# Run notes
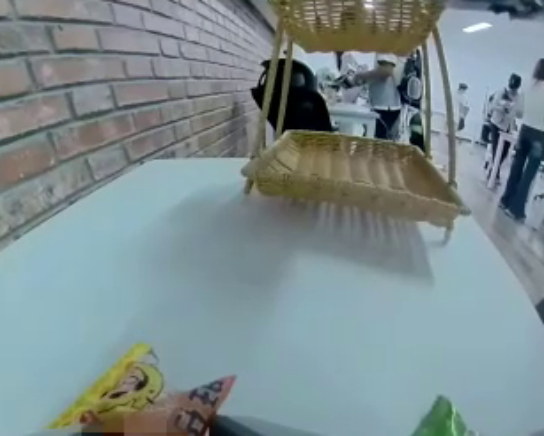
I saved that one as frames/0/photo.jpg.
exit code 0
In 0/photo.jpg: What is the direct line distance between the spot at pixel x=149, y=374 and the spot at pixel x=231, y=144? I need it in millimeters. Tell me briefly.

Approximately 1308 millimeters.

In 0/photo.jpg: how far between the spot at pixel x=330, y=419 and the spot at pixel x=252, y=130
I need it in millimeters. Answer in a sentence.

It's about 1787 millimeters.

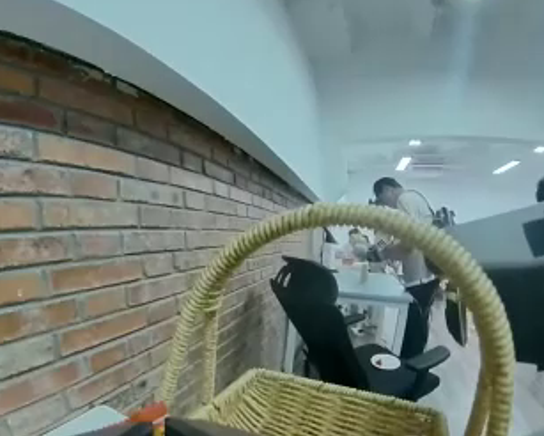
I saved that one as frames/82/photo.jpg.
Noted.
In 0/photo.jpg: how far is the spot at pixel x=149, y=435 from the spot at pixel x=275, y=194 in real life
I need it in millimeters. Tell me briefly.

Looks like 258 millimeters.

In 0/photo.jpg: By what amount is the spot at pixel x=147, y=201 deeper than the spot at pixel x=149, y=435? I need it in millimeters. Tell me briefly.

Approximately 302 millimeters.

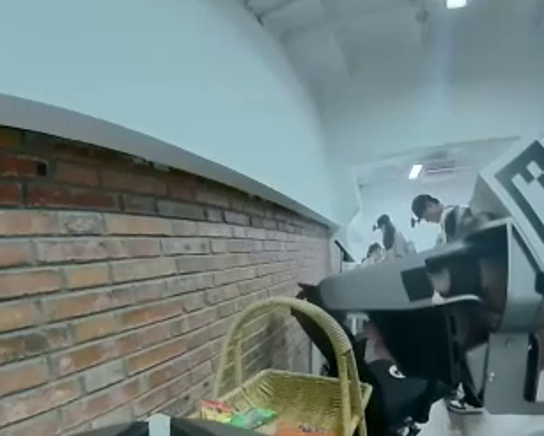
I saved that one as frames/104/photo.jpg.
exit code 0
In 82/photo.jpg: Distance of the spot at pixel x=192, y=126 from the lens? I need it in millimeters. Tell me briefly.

Somewhere near 813 millimeters.

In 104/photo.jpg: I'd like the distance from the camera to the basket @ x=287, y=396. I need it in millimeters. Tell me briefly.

Maybe 335 millimeters.

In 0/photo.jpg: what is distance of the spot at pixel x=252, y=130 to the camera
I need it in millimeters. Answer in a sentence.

The spot at pixel x=252, y=130 sits about 1779 millimeters away.

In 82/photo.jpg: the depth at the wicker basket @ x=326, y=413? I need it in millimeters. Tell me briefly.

Roughly 180 millimeters.

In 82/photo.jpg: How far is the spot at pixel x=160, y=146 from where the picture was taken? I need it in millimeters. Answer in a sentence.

The depth is 652 millimeters.

